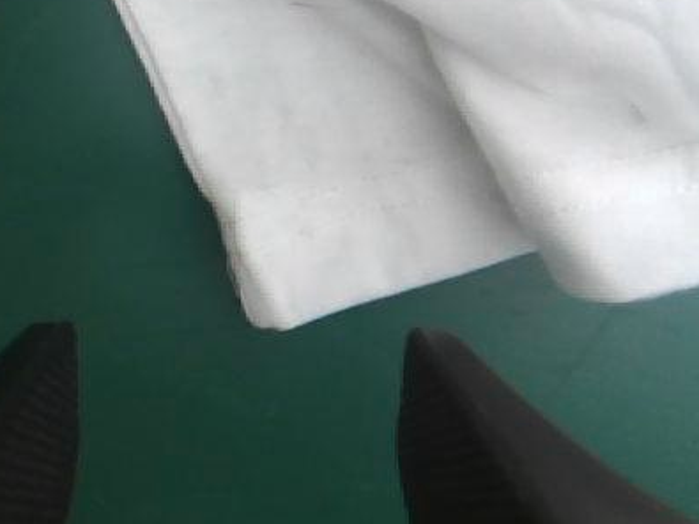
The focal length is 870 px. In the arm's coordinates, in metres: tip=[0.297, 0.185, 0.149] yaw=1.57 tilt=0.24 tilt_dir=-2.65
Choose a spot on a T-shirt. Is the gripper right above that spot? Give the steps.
T-shirt: at (268, 280)
Spot straight below the gripper: (267, 279)
Error right in the image ≈ 0.001 m
Error up in the image ≈ 0.000 m
Image right, in the arm's axes = (cos(yaw), sin(yaw)) = (cos(1.57), sin(1.57)) = (0.001, 1.000)
Image up, in the arm's axes = (-sin(yaw), cos(yaw)) = (-1.000, 0.001)
Move = error right × image right + error up × image up = 0.001 × (0.001, 1.000) + 0.000 × (-1.000, 0.001) = (0.000, 0.001) m
Target = tip + move = (0.297, 0.185) + (0.000, 0.001) = (0.297, 0.186) m
Distance to move = √(0.000² + 0.001²) = 0.001 m
Lined up (within 0.02 m)? 0.001 < 0.02, so yes
